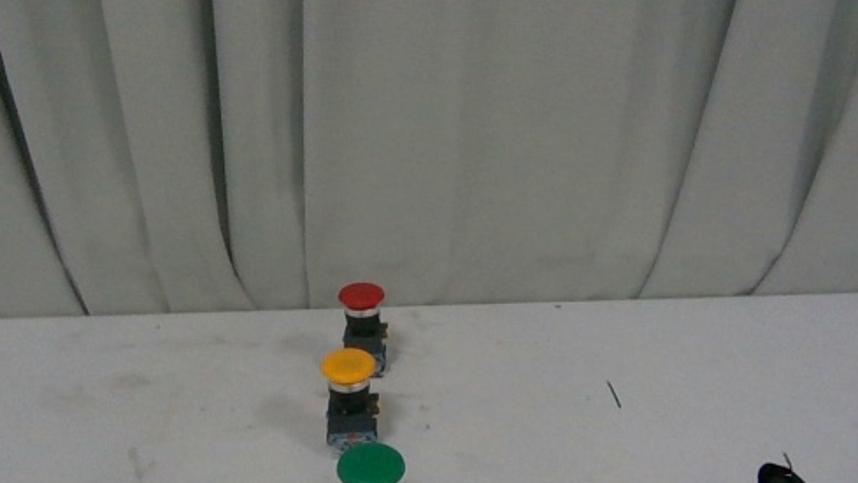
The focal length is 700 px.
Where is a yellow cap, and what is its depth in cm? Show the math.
Pixel: (344, 367)
Opposite edges: (321, 367), (374, 367)
Size in pixels = 374 - 321 = 53 px
Actual size ≈ 3.7 cm
Distance from the camera = focal length × actual size / size in pixels = 700 × 3.7 / 53 = 48.9 cm
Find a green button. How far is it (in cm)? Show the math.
Pixel: (369, 468)
Opposite edges: (342, 482), (398, 453)
Size in pixels = √((398 - 342)² + (482 - 453)²) = 63 px
Actual size ≈ 3.7 cm
Distance from the camera = focal length × actual size / size in pixels = 700 × 3.7 / 63 = 41.1 cm
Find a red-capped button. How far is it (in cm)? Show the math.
Pixel: (360, 297)
Opposite edges: (339, 296), (383, 296)
Size in pixels = 383 - 339 = 44 px
Actual size ≈ 3.6 cm
Distance from the camera = focal length × actual size / size in pixels = 700 × 3.6 / 44 = 57.3 cm
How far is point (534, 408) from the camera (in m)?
0.562
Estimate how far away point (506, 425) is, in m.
0.543
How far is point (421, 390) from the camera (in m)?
0.585
